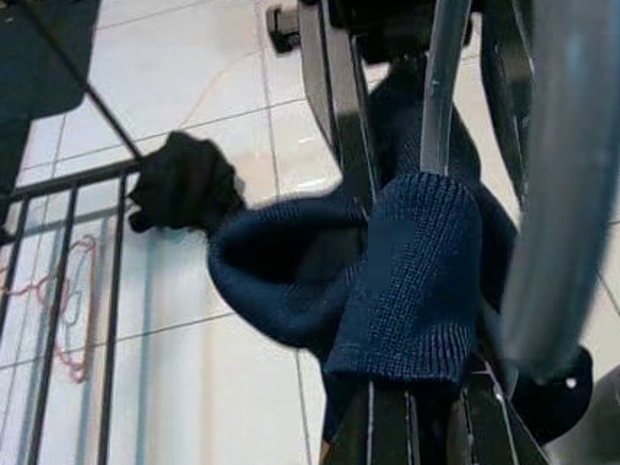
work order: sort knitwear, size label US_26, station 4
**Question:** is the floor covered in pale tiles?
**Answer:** yes, the floor has pale tiles with thin dark lines between them.

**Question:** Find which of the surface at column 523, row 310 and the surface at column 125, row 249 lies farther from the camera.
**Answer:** the surface at column 125, row 249

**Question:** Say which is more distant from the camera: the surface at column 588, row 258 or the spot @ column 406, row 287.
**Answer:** the spot @ column 406, row 287

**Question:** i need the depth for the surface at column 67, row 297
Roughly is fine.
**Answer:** 49 inches

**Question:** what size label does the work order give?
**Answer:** US_26

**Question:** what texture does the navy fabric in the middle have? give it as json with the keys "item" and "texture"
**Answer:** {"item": "navy fabric", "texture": "ribbed knit"}

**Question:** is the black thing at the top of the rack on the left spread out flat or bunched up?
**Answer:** bunched up

